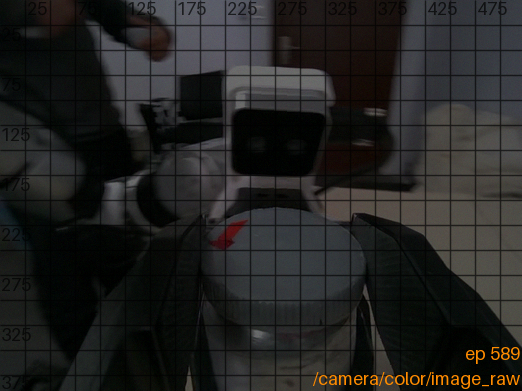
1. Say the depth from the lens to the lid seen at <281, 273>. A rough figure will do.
Approximately 8 centimetres.
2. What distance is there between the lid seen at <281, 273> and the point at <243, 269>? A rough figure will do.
Approximately 1 centimetre.
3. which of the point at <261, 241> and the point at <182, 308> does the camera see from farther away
The point at <261, 241>.
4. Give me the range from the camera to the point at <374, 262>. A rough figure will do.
Approximately 8 centimetres.
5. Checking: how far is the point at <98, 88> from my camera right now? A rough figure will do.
Approximately 95 centimetres.
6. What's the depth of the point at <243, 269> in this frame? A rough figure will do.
Approximately 8 centimetres.
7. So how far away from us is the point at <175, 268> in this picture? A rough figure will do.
Approximately 7 centimetres.
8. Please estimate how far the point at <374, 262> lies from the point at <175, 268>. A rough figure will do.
Approximately 5 centimetres.
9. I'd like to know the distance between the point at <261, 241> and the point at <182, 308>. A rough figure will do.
Approximately 3 centimetres.
